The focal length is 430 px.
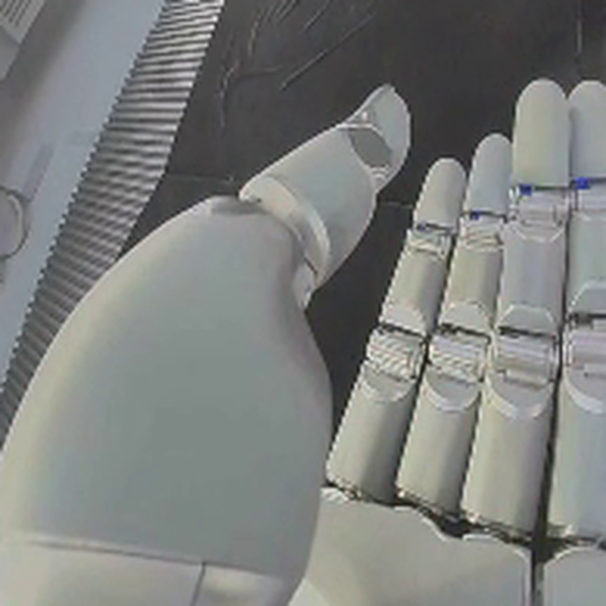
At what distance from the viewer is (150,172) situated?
4.229 ft

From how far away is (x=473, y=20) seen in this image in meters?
0.850

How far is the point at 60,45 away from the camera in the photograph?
1.642 meters

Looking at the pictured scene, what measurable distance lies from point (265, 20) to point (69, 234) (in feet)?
3.236

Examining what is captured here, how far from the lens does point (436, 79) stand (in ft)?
2.841

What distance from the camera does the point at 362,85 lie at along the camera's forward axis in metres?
0.949

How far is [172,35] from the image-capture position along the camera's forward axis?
1.445 metres

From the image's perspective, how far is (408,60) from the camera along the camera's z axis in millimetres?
909

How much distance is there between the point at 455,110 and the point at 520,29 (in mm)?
235

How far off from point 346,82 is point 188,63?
66.9 centimetres

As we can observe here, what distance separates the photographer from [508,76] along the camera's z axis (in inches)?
31.07

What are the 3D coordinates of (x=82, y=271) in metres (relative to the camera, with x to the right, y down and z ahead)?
(-0.781, -0.077, 1.368)

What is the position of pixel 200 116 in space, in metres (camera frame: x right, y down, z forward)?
(-0.322, -0.462, 1.229)

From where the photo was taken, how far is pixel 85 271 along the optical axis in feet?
4.443

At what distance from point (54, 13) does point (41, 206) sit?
29.57 inches

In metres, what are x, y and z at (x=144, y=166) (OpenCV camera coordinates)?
(-0.535, -0.362, 1.321)
